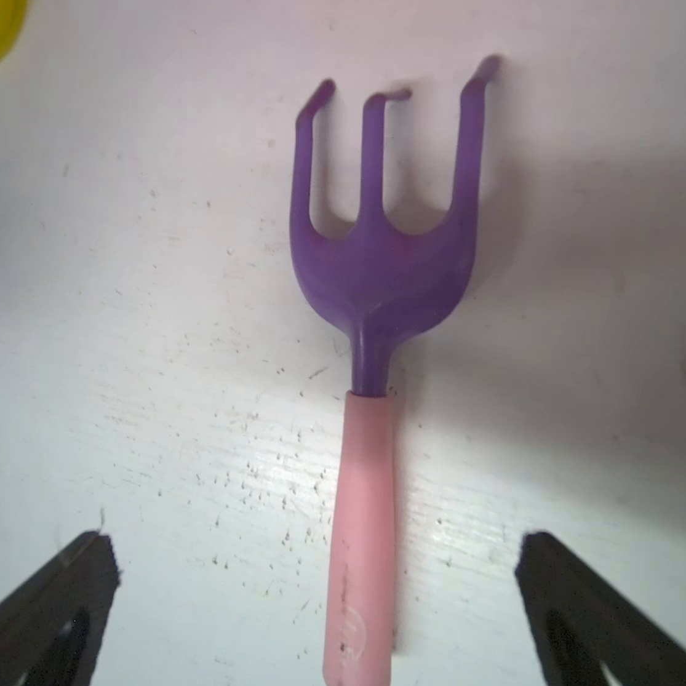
The z-distance from the camera to the purple fork seen at 382,282 is 0.14 metres.
Lining my fingers up with the purple fork seen at 382,282 takes a sideways move of 0.02 metres right.
